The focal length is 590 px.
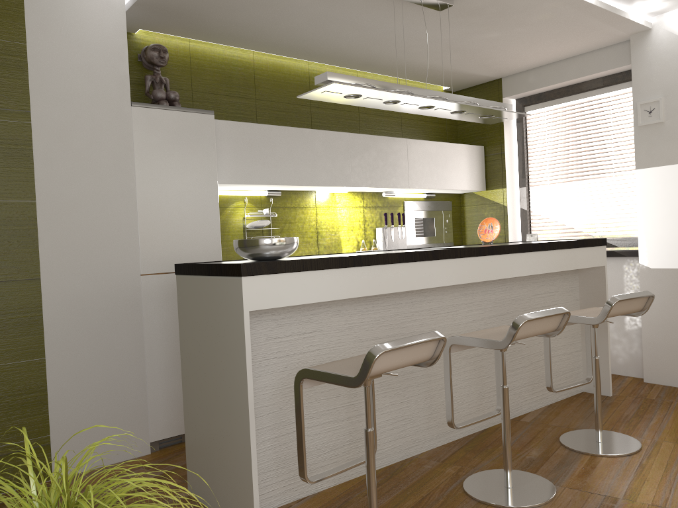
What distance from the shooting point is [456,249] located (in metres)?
3.17

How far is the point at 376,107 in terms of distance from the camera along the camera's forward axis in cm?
347

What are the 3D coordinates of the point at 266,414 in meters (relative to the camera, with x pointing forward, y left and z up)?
(2.66, 0.33, -0.73)

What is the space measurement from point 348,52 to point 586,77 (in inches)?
80.2

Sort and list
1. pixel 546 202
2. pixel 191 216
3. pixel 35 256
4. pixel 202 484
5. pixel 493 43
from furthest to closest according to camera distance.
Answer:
pixel 546 202 > pixel 493 43 > pixel 191 216 > pixel 35 256 > pixel 202 484

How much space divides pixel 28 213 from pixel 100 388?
3.41 feet

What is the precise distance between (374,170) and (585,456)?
2643mm

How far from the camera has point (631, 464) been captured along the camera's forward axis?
2982 millimetres

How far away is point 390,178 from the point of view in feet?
16.1

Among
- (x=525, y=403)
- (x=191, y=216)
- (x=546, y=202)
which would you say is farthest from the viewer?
(x=546, y=202)

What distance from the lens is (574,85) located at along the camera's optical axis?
5137 millimetres

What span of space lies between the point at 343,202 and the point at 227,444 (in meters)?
2.85

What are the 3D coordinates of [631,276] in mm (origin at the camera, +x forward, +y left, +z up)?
(4681, -2336, -177)

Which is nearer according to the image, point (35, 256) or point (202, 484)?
point (202, 484)

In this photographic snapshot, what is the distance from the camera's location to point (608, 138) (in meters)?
4.96

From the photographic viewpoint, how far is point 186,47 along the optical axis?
4.16 m

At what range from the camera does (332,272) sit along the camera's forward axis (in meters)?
2.64

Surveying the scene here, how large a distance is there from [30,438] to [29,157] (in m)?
1.48

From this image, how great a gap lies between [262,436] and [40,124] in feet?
6.64

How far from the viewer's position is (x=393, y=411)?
3.15 metres

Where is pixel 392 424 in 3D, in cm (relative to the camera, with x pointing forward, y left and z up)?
(315, -29, -91)

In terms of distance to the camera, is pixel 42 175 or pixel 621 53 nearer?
pixel 42 175

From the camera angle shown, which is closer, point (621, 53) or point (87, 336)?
point (87, 336)
